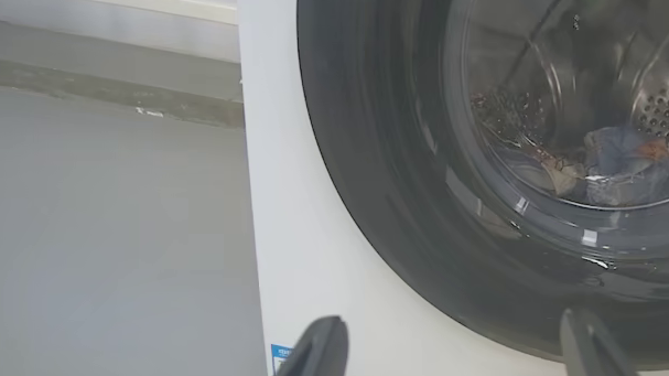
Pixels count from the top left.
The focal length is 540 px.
Q1. Does the camera see the surface at <292, 288> at a greater distance than the surface at <403, 63>?
A: Yes B: No
A1. A

Q2. Please estimate how far the surface at <468, 311> lies from the surface at <292, 288>.
A: 17.1 centimetres B: 11.1 centimetres C: 26.4 centimetres
A2. A

Q3. what depth is the surface at <468, 311> at
A: 41.5 centimetres B: 20.9 centimetres C: 10.5 centimetres
A3. A

Q4. How far does the surface at <270, 104> lie from the point of view of this shot?
A: 43.0 centimetres B: 75.9 centimetres C: 134.2 centimetres
A4. A

Q5. Check: the surface at <551, 44> nearer than 50 centimetres to camera?
A: No B: Yes
A5. B

Q6. Does the camera see the surface at <315, 213> at a greater distance than the surface at <0, 158>?
A: No B: Yes
A6. A

